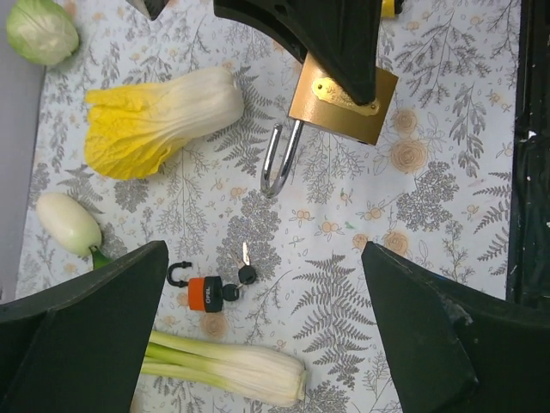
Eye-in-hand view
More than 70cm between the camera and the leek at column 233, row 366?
No.
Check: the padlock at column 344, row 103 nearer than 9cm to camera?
No.
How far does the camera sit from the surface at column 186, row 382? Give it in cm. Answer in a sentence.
Along the camera's viewing axis, the surface at column 186, row 382 is 45.3cm out.
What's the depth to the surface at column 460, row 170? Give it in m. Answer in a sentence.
Looking through the camera, the surface at column 460, row 170 is about 0.379m away.
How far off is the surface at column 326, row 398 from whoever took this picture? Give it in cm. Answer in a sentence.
The surface at column 326, row 398 has a depth from the camera of 39.9cm.
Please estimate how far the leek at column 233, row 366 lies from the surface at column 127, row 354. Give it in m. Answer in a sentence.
The leek at column 233, row 366 and the surface at column 127, row 354 are 0.319m apart.
